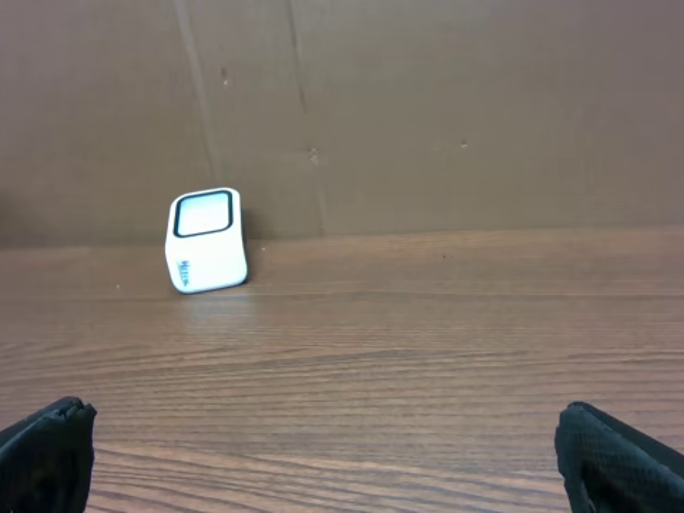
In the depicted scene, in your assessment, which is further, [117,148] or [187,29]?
[117,148]

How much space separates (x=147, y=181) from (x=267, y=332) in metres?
0.36

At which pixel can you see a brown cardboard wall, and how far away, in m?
(456, 116), 0.557 m

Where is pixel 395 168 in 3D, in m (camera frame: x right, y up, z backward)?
(0.069, 0.114, -0.600)

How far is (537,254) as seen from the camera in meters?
0.54

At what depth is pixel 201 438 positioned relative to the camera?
1.122ft

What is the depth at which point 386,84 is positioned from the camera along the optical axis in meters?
0.56

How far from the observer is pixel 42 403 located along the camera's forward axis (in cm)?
39.7

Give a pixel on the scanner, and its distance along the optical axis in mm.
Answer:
(205, 238), 536 mm

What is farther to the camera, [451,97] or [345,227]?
[345,227]

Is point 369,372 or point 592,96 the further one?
point 592,96

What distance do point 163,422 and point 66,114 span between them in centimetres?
51.9

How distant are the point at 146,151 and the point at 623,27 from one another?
612 millimetres

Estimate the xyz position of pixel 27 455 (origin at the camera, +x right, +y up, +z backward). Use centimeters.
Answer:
(-5.1, -3.2, -7.4)

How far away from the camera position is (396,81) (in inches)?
21.75

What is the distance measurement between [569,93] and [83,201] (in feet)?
2.31

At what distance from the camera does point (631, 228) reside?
22.24 inches

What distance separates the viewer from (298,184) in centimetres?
63.5

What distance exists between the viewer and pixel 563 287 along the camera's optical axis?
468mm
